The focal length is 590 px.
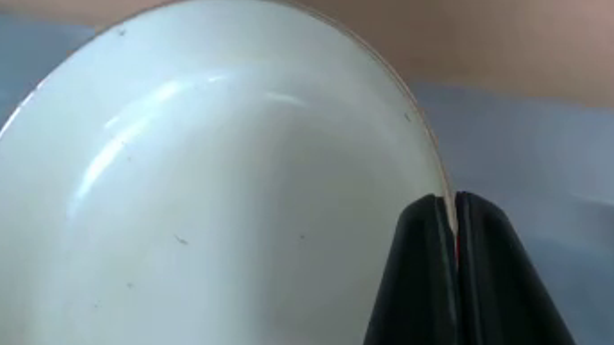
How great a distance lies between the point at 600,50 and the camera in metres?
0.20

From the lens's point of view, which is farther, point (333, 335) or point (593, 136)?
point (593, 136)

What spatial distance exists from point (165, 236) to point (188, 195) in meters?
0.01

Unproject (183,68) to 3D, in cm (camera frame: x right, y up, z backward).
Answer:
(-3.5, 3.0, -18.6)

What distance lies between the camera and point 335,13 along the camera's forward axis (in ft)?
0.80

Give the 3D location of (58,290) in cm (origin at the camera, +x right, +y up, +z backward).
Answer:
(-7.4, -3.6, -18.8)

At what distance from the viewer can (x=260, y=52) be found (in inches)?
6.82

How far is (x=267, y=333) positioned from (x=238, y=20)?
0.288 ft

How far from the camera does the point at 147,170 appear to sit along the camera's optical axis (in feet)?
0.63

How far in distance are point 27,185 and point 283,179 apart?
7.7 cm

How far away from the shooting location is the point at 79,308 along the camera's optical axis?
0.19 m

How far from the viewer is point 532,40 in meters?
0.21

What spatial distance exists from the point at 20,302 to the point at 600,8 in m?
0.21

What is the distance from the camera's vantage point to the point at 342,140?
0.17m

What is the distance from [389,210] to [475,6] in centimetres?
10.7

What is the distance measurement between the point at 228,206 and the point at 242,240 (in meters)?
0.01

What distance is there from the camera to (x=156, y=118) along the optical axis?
0.19 metres

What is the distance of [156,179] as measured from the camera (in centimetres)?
19.1

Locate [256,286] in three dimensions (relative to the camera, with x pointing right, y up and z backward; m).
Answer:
(-0.014, -0.034, -0.174)

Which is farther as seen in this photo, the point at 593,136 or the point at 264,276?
the point at 593,136
